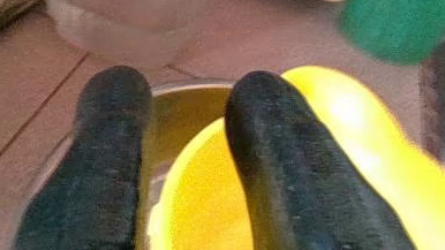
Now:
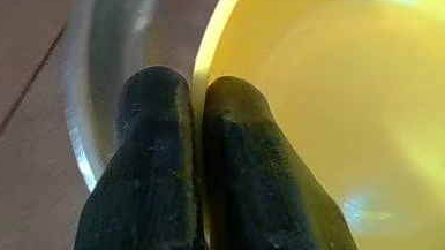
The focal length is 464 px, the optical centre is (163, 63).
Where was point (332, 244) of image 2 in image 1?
on the gripper
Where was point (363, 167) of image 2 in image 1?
out of view
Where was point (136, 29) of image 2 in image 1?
hidden
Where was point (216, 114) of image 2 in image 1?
on the gripper
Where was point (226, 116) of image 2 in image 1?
on the gripper
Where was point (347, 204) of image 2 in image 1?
out of view
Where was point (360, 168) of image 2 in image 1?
out of view
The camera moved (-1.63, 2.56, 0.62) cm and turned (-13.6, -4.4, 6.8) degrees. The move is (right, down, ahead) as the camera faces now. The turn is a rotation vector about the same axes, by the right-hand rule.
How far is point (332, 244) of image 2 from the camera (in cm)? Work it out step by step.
Match in image 1: it moves with the camera, so can't triangulate
Estimated depth ≈ 5.8 cm
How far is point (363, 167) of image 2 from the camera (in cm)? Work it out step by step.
Match in image 1: out of view, so can't triangulate
Estimated depth ≈ 13.4 cm
